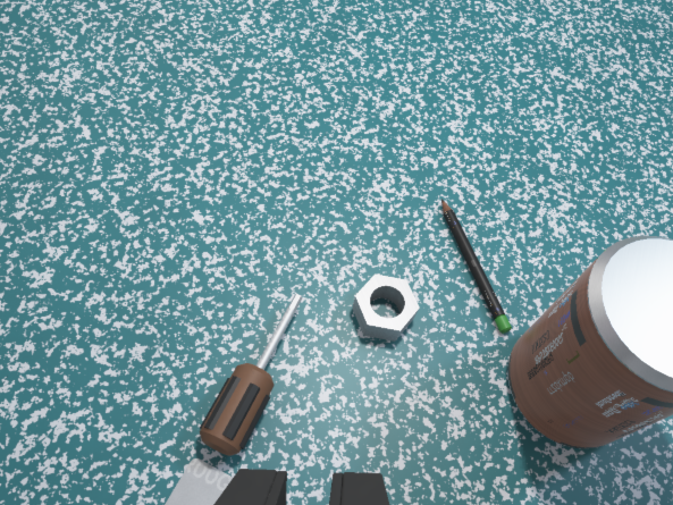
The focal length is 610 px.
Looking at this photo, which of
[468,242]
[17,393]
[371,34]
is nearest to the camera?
[17,393]

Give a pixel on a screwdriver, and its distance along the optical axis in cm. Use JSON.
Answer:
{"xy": [243, 397], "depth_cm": 30.5}

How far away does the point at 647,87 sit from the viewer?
47.7cm

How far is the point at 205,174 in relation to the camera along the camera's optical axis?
1.303ft

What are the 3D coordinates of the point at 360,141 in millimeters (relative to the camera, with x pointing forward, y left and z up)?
(423, -17, 77)

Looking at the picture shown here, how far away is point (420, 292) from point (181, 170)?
0.565 ft

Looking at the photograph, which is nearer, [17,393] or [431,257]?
[17,393]

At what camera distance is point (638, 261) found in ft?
0.86

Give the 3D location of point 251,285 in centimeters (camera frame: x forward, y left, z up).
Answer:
(36.2, 5.0, -1.9)

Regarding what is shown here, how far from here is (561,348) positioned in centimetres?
28.0

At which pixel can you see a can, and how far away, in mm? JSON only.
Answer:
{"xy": [632, 344], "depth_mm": 243}

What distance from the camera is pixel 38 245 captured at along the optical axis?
36.1 centimetres

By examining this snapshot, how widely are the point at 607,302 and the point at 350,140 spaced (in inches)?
8.76

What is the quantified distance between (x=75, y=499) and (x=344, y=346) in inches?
6.11

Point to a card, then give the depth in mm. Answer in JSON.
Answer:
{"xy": [200, 498], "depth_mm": 302}

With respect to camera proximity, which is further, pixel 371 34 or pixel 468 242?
pixel 371 34

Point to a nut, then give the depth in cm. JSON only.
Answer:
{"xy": [390, 293], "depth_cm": 35.8}

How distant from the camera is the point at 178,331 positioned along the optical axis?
34.4 cm

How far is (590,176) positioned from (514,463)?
213 mm

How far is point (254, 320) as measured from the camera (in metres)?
0.35

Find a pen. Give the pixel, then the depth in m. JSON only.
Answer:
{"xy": [476, 269], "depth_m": 0.373}

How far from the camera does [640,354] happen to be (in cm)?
24.1
